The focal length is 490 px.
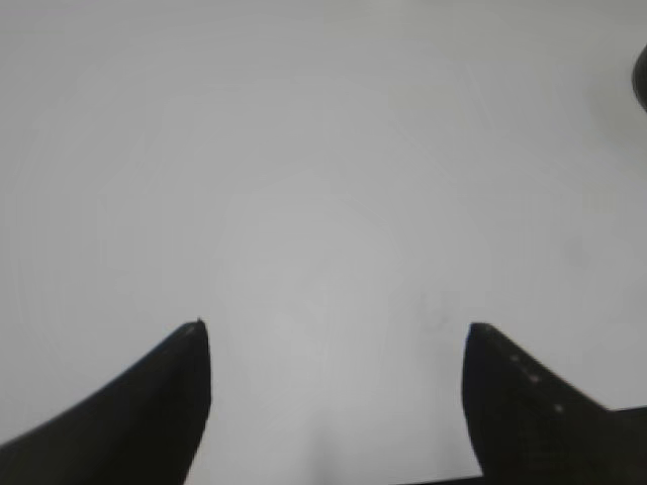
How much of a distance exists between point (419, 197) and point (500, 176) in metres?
0.062

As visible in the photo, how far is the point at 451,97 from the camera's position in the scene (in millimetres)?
402

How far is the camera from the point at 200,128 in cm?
41.5

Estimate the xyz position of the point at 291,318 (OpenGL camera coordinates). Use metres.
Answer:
(-0.024, -0.061, -0.336)

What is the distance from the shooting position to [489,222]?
0.351m

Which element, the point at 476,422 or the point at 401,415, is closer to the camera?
the point at 476,422

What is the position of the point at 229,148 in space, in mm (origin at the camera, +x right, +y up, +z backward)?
(-78, 65, -403)

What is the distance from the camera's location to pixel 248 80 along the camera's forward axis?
0.432m

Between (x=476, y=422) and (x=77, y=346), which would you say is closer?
(x=476, y=422)

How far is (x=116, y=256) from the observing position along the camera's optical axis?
1.216 feet

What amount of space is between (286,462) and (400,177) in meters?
0.210

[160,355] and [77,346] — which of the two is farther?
[77,346]

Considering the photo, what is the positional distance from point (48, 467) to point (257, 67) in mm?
413

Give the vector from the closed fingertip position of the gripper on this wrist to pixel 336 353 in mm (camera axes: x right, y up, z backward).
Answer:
(4, -49, -203)

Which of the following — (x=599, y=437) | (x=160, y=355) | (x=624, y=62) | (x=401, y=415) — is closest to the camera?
(x=599, y=437)

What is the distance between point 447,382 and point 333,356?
7.3 cm

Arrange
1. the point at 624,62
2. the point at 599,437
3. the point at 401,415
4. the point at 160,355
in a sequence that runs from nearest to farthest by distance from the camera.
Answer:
the point at 599,437 → the point at 160,355 → the point at 401,415 → the point at 624,62

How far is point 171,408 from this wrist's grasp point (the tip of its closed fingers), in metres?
0.040

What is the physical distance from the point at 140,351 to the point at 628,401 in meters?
0.306

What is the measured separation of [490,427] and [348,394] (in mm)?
221

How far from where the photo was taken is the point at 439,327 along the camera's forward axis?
12.71 inches

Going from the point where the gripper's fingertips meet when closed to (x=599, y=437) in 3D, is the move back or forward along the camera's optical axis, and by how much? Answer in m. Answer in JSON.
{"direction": "back", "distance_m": 0.048}

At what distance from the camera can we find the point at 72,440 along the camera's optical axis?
0.233 feet

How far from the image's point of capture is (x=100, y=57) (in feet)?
1.519

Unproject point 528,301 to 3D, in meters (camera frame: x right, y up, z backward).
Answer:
(0.131, -0.048, -0.324)

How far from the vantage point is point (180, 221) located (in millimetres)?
378

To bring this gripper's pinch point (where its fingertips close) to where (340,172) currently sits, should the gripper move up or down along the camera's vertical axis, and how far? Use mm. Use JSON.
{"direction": "up", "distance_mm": 76}
